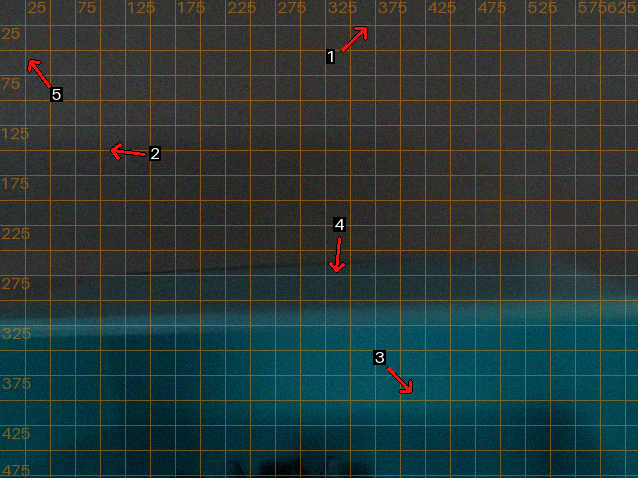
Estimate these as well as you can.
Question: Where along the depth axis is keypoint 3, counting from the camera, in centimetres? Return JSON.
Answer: {"result_cm": 18.9}

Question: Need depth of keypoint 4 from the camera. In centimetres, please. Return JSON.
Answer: {"result_cm": 17.3}

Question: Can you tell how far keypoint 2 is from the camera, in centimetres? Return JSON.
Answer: {"result_cm": 18.8}

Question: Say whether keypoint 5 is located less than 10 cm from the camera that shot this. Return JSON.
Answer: {"result": false}

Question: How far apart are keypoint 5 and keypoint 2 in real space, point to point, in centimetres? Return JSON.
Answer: {"result_cm": 3.4}

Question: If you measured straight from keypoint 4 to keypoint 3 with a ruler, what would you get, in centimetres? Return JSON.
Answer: {"result_cm": 4.4}

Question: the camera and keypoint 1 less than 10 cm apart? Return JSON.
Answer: {"result": false}

